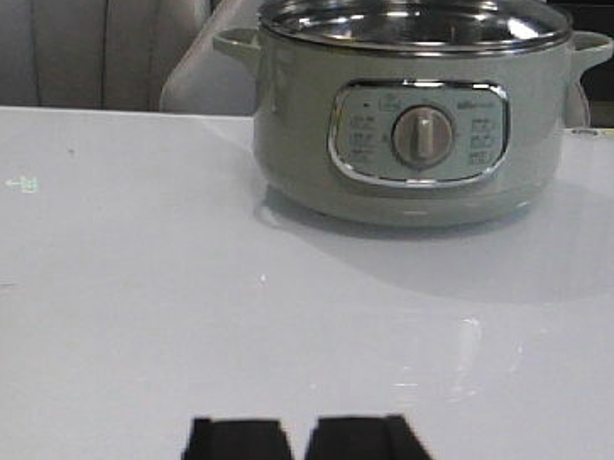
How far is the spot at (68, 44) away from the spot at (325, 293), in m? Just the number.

1.212

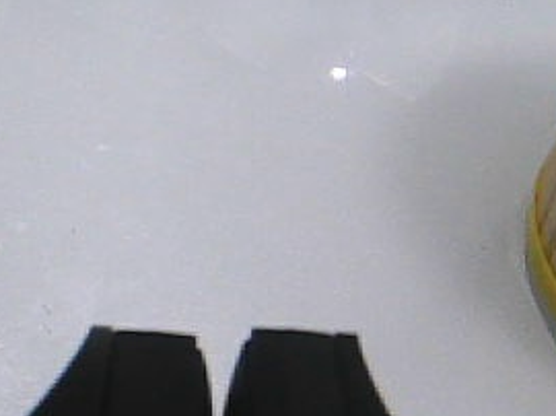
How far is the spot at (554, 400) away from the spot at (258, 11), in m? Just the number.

0.288

